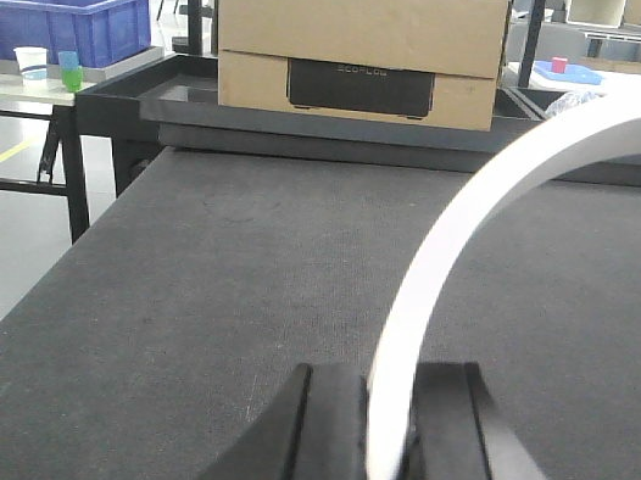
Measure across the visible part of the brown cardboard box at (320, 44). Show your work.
Physical size ≈ 45.2 cm
Opposite edges: (218, 34), (500, 63)
Size in the image = sqrt((500 - 218)^2 + (63 - 34)^2) = 283 px
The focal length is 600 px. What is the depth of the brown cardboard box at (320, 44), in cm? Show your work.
Distance from the camera = focal length * physical size / size in the image = 600 * 45.2 / 283 = 95.8 cm
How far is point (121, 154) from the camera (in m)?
1.450
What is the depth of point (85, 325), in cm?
55.1
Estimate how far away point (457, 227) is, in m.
0.113
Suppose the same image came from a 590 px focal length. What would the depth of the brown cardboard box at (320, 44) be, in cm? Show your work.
Distance from the camera = focal length * physical size / size in the image = 590 * 45.2 / 283 = 94.2 cm
